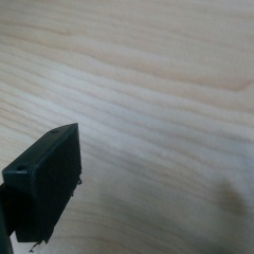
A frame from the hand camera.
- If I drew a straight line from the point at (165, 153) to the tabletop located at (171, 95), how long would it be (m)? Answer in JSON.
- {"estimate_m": 0.039}
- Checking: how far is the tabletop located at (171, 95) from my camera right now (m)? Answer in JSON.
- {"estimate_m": 0.141}
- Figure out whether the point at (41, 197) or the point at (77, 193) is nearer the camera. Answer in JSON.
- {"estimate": "point at (41, 197)"}
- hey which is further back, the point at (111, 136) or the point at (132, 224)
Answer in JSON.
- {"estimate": "point at (111, 136)"}
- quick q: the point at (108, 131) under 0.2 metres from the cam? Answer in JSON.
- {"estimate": true}
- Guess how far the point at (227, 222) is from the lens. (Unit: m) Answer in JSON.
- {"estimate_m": 0.103}
